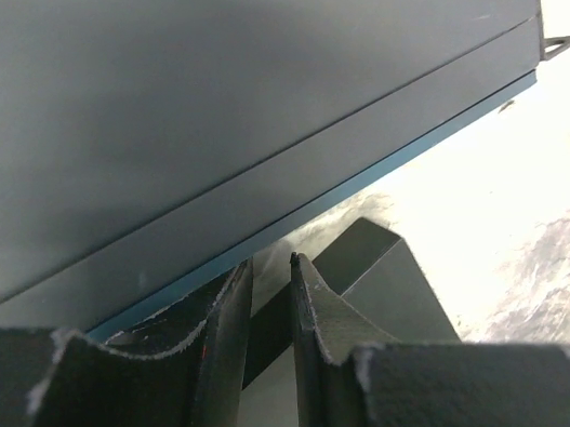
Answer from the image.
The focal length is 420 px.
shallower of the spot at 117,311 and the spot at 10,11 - The spot at 10,11.
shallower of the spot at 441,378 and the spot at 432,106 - The spot at 441,378.
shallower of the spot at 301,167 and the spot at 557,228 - The spot at 301,167.
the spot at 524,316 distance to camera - 245 mm.
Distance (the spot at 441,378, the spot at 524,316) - 250 mm.
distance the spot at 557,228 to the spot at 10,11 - 262 mm.
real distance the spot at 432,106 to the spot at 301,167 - 43 mm.
